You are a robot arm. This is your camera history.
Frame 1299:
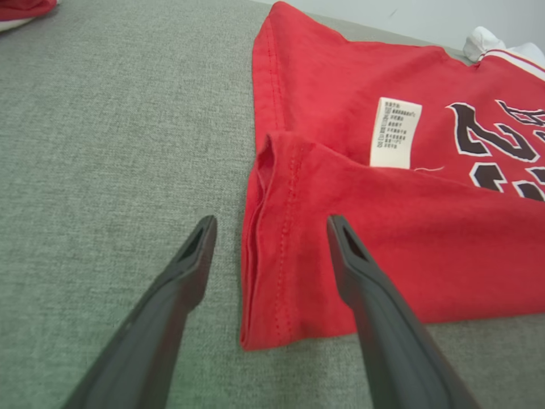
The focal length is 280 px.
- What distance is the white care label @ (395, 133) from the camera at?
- Roughly 5.2 in from the viewpoint.
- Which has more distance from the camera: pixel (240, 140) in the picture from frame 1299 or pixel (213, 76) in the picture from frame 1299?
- Farther: pixel (213, 76) in the picture from frame 1299
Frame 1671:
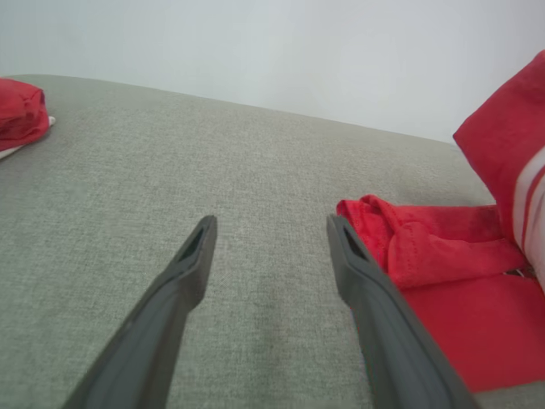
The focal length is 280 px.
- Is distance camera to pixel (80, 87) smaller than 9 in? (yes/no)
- no
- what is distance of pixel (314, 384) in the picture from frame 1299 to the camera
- Estimated at 3.6 in.
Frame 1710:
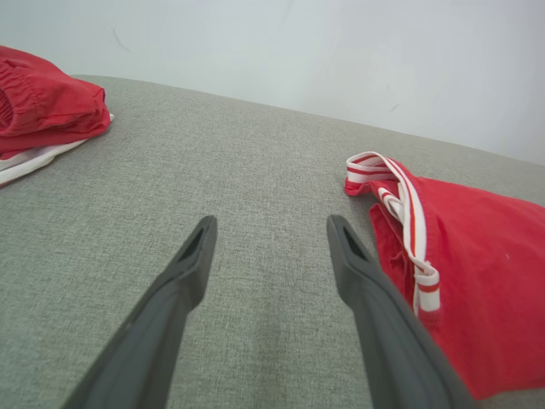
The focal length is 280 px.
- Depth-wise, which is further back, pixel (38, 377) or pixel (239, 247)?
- I'd go with pixel (239, 247).
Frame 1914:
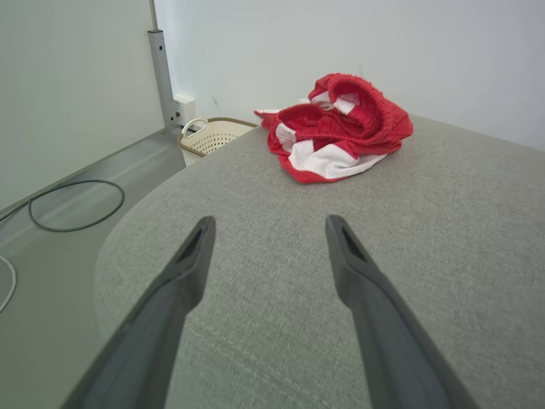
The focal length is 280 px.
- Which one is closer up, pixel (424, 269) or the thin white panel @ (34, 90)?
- Going with pixel (424, 269).
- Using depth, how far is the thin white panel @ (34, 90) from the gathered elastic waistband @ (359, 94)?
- roughly 27.9 in
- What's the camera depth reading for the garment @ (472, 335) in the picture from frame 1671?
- Estimated at 5.9 in.
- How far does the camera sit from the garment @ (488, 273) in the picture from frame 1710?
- Looks like 6.6 in.
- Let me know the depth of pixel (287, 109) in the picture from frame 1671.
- It's 22.3 in away.
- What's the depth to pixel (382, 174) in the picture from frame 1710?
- Roughly 8.8 in from the viewpoint.
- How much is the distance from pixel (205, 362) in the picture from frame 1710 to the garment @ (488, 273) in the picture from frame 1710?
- Looks like 6.9 in.
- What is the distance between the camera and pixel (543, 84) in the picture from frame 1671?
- Approximately 6.5 in.
